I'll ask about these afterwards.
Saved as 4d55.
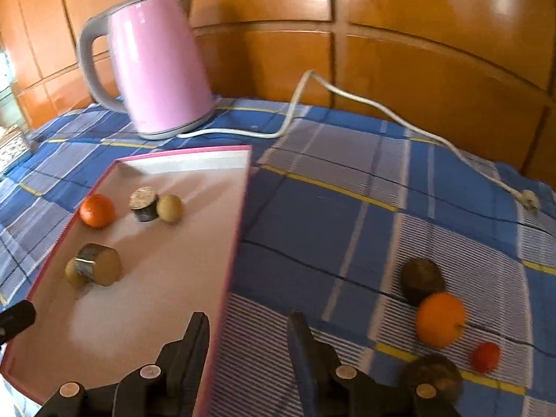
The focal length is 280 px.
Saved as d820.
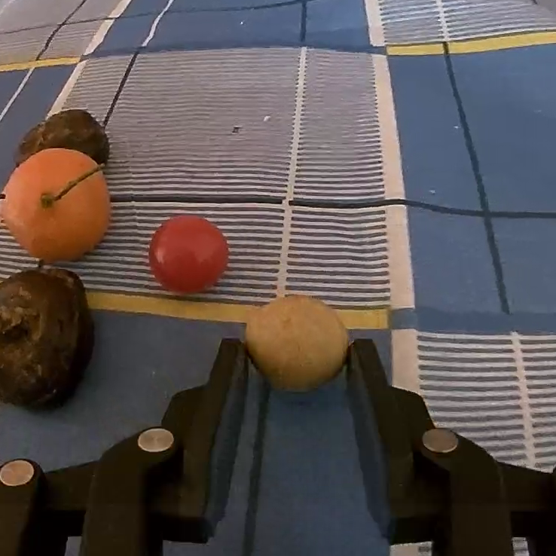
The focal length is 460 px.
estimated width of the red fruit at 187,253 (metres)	0.026
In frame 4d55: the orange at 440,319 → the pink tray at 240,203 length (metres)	0.183
